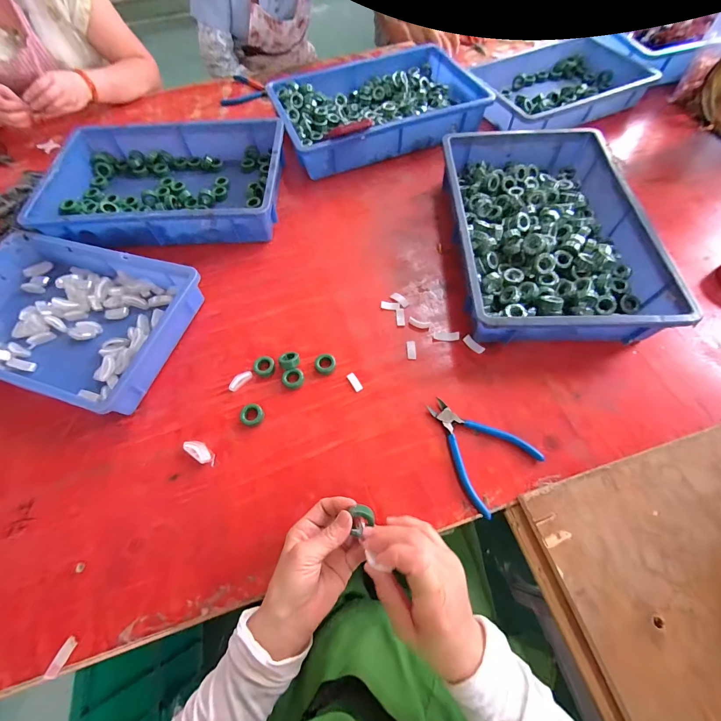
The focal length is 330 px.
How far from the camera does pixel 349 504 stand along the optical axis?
354 millimetres

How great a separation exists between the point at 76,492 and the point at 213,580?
22.1 centimetres

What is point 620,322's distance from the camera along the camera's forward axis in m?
0.441

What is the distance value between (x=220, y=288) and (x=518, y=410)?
20.21 inches

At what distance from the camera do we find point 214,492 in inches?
16.79

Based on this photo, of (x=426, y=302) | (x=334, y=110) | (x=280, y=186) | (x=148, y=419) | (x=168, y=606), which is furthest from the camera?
(x=334, y=110)

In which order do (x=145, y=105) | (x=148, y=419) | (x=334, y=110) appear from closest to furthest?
1. (x=148, y=419)
2. (x=334, y=110)
3. (x=145, y=105)

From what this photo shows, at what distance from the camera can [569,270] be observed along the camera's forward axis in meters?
0.524

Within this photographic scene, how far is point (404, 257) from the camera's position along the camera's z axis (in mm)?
591

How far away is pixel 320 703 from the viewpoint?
13.89 inches

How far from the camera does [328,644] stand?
380mm

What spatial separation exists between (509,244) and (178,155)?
71.7 centimetres

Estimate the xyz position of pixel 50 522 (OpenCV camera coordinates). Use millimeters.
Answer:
(-387, 203, 418)

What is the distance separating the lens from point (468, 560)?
1.561ft

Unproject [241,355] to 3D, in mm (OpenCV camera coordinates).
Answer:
(-184, -8, 518)

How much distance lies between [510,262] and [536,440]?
289 mm

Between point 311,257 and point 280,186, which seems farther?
point 280,186

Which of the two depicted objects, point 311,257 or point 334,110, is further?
point 334,110

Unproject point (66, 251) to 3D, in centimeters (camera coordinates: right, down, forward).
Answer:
(-50.4, -18.8, 57.4)

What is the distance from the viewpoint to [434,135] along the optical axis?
72.3cm

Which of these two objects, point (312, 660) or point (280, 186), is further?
point (280, 186)

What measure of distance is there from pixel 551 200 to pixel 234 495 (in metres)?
0.683

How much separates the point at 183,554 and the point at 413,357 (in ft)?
1.271
